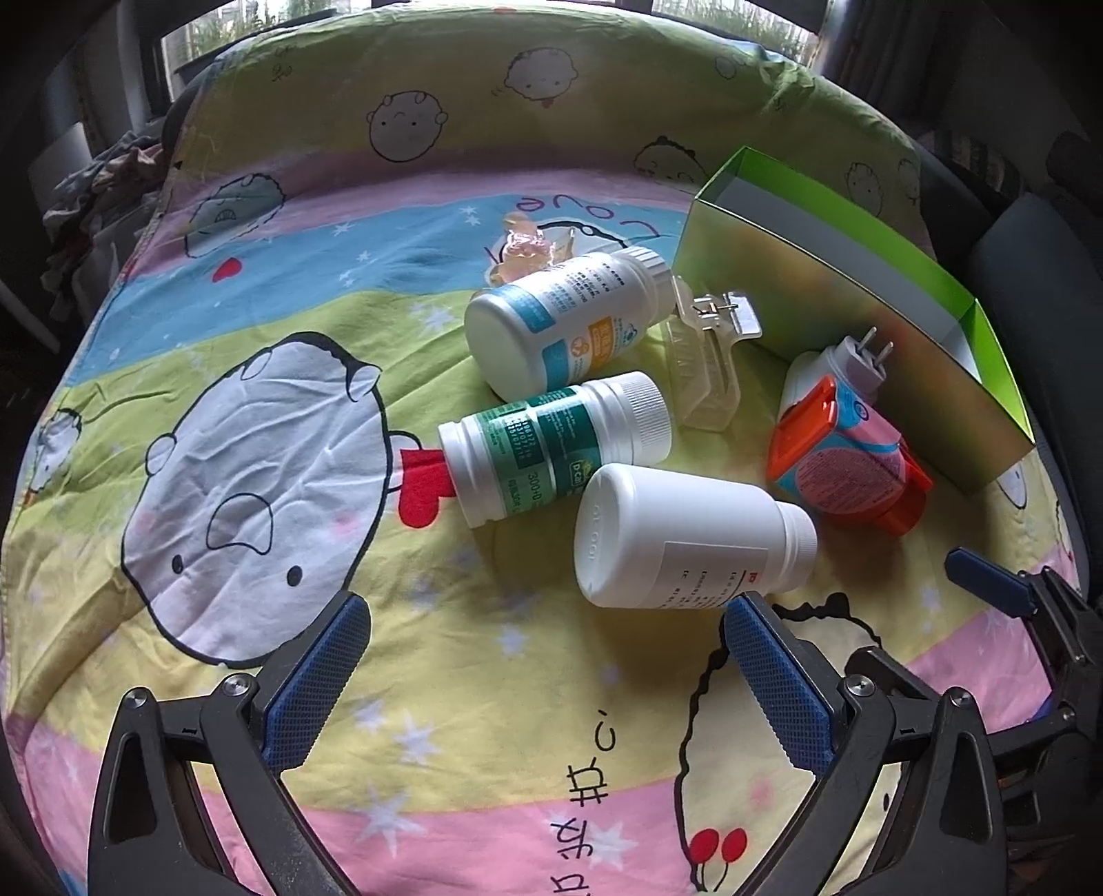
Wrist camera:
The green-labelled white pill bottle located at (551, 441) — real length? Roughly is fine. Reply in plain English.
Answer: Around 8 cm long.
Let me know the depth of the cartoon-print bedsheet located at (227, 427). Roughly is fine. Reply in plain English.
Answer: Somewhere near 16 cm.
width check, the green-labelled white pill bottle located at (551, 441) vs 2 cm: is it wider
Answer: yes
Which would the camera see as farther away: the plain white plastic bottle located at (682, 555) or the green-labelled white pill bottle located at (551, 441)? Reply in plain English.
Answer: The green-labelled white pill bottle is more distant.
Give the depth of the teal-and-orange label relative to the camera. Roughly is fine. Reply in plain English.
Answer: Maybe 16 cm.
